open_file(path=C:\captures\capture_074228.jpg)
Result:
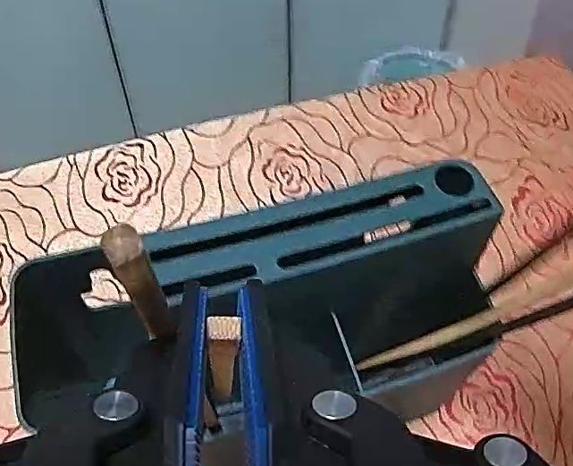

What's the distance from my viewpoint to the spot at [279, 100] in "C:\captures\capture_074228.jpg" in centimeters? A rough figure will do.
Close to 125 centimeters.
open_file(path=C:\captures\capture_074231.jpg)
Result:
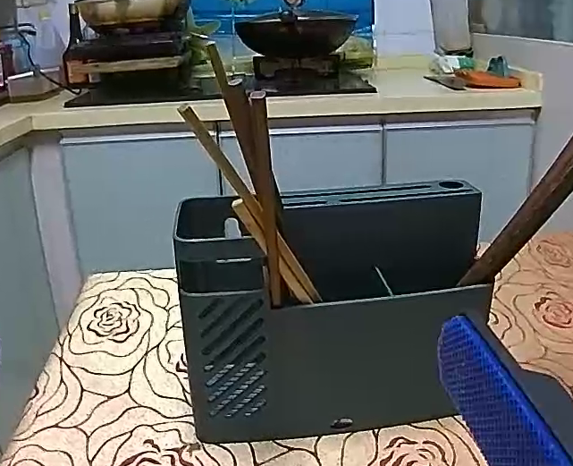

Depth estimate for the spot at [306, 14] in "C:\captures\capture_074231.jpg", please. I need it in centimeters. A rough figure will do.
128 centimeters, roughly.
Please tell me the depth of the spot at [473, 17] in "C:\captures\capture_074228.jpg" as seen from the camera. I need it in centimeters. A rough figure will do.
Maybe 107 centimeters.
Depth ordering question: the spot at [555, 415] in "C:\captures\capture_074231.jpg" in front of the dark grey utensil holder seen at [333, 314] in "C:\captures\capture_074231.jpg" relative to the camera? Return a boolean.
True
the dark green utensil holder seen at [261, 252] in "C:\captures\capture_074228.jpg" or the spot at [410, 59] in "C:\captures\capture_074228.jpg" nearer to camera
That's the dark green utensil holder seen at [261, 252] in "C:\captures\capture_074228.jpg".
